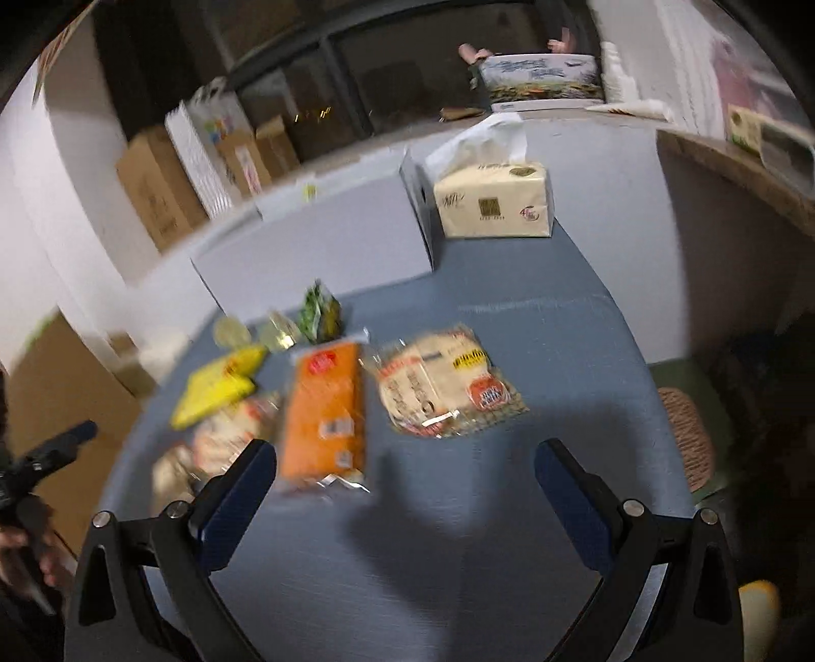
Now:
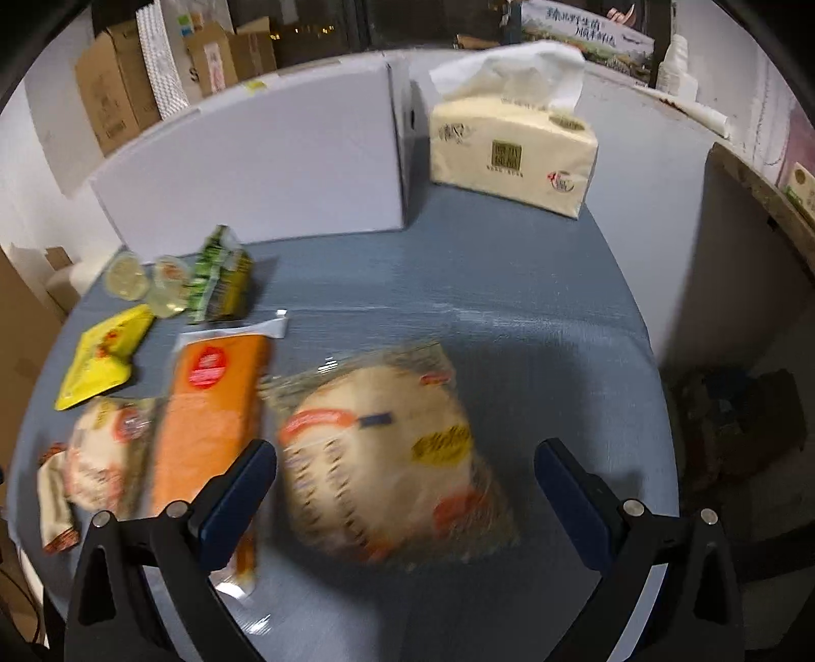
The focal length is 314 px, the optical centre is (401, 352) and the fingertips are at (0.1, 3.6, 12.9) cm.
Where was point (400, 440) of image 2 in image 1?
[446, 362]
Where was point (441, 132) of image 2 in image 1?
[444, 201]
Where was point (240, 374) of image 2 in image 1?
[346, 362]
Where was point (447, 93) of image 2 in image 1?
[441, 174]
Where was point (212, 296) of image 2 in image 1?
[319, 324]
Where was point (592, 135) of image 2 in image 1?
[542, 173]
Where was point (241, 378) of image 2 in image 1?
[347, 364]
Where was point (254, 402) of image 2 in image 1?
[357, 374]
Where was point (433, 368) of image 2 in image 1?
[459, 330]
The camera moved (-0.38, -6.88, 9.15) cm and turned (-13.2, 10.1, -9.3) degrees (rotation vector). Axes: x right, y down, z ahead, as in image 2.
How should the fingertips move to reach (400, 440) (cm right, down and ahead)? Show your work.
In image 1: (446, 362)
Lens distortion: small
With the camera's turn undone = (446, 362) rotated by (13.2, -10.1, 9.3) degrees = (394, 292)
Shift in y = 292 - 440 = -148 px
Pixels from centre = 292 - 352 = -60 px
Depth = (focal length × move down - pixels from centre × move ahead) / shift = (314 × (-6.88) - (-60) × 9.15) / (-148) = (-2160.32 - (-549)) / (-148) = -1611.32 / (-148) = 10.9 cm
Right of the camera ≈ -0.1 cm
Down from the camera ≈ 3.2 cm
Offset = (right, down, depth) - fingertips = (-0.1, 3.2, 10.9) - (0.1, 3.6, 12.9) = (-0.2, -0.4, -2.0) cm
Between the fingers? yes
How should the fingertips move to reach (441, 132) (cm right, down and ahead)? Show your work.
In image 1: (444, 201)
Lens distortion: too large to triangulate
Depth ≈ 20.4 cm
Right of the camera ≈ 3.2 cm
Down from the camera ≈ -17.6 cm
Offset = (right, down, depth) - fingertips = (3.2, -17.6, 20.4) - (0.1, 3.6, 12.9) = (3.1, -21.2, 7.5) cm
Between the fingers? no
